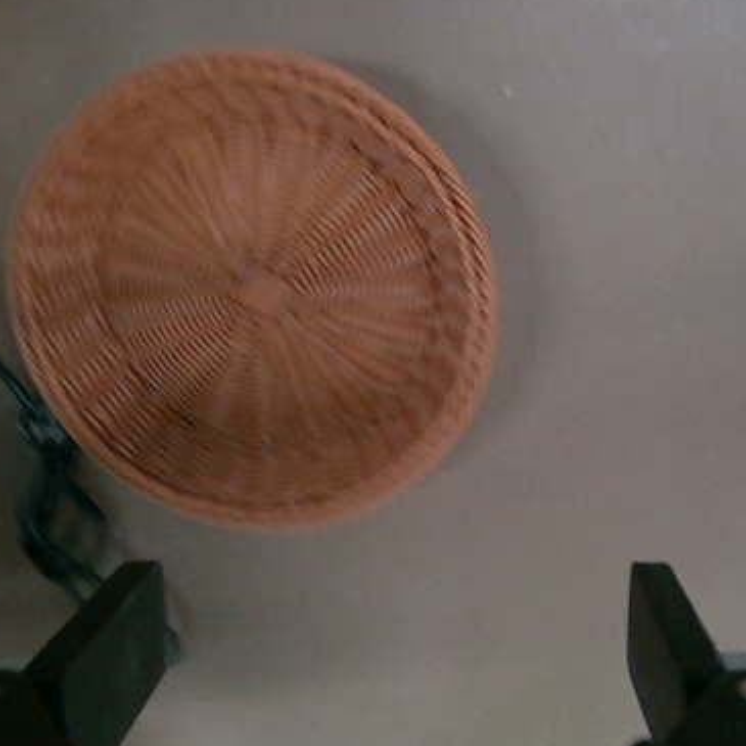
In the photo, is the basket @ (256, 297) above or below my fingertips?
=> Above.
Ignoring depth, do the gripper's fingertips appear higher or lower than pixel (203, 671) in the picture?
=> Higher.
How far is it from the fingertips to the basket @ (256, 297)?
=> 37.5 centimetres.
